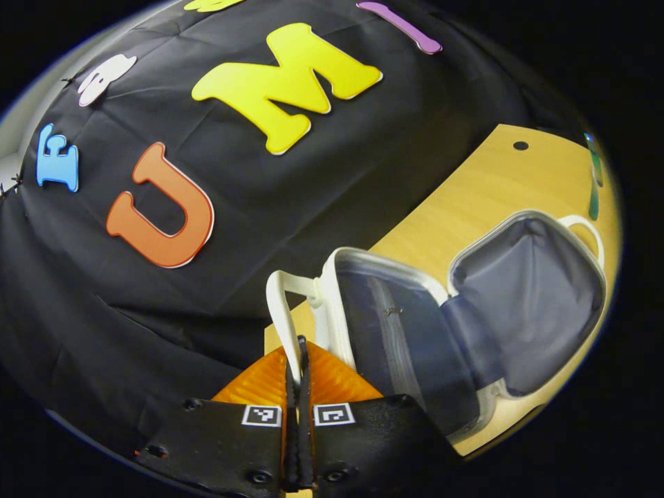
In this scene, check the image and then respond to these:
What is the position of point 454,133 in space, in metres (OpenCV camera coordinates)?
(0.339, -0.342, 0.439)

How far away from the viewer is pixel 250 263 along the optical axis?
499mm

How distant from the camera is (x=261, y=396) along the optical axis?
0.073m

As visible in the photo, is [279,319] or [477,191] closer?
[279,319]

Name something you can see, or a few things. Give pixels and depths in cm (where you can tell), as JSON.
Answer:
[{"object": "suitcase", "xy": [467, 324]}, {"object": "thin green-blue tube", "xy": [595, 187]}, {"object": "loop handle", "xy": [281, 315], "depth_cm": 12.0}, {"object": "wooden table", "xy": [481, 194], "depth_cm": 41.8}, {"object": "lid", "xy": [384, 332]}]

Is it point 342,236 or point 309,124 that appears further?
point 342,236

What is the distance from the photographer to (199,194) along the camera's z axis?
396mm

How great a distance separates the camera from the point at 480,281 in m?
0.296

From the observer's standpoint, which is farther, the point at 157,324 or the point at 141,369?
the point at 157,324

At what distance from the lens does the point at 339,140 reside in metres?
0.399

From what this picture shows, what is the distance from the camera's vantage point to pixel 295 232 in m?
0.484

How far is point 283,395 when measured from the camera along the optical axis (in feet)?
0.251

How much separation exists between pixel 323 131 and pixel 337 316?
399 mm

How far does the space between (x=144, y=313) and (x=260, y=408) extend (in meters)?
0.656

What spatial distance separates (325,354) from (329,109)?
1.517 feet

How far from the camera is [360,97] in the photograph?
35.7 centimetres

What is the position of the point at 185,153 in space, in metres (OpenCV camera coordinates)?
(-0.302, -0.235, 0.347)

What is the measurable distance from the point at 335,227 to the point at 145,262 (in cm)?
51.6
